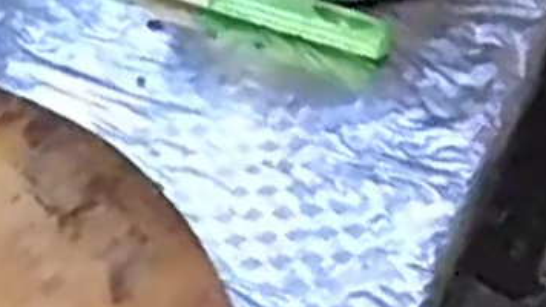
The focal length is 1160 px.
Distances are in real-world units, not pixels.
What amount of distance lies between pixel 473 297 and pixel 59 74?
0.757 meters

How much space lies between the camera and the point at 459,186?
1.288 feet

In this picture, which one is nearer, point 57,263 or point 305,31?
point 57,263

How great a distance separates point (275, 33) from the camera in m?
0.424

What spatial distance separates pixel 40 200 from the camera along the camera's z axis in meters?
0.335

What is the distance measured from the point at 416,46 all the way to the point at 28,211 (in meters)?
0.169

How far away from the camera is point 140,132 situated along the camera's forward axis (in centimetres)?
39.1

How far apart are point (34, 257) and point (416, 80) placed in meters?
0.166

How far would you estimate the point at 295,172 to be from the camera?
38.8 centimetres

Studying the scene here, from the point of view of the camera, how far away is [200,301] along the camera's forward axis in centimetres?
32.1

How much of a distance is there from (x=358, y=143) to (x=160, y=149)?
0.224 ft

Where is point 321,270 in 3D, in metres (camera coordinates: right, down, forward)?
(0.015, 0.036, 0.365)

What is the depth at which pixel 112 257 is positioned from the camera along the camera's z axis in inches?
12.83

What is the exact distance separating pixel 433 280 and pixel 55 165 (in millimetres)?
122

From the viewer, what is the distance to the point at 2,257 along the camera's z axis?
1.049ft

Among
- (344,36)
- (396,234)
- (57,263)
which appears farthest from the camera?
(344,36)

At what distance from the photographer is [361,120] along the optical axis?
407 millimetres

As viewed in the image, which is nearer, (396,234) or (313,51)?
(396,234)

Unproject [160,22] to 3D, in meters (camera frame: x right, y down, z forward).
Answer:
(-0.041, -0.048, 0.424)

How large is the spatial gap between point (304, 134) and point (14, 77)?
10.2cm

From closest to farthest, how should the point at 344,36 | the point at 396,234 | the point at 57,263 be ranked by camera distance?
the point at 57,263, the point at 396,234, the point at 344,36

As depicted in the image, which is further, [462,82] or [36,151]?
[462,82]

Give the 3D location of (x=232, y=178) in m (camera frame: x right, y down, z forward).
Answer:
(-0.013, 0.008, 0.384)
